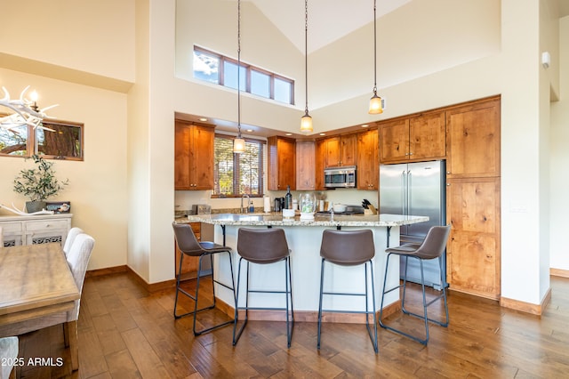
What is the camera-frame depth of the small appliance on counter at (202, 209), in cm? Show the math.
Opposite edges: (191, 209), (211, 209)
Real span across the view ≈ 34.6 cm
Span in the image = 211 - 191 = 20 px
Focal length ≈ 280 px
Depth = focal length × real span / span in the image = 280 × 34.6 / 20 = 484.4 cm
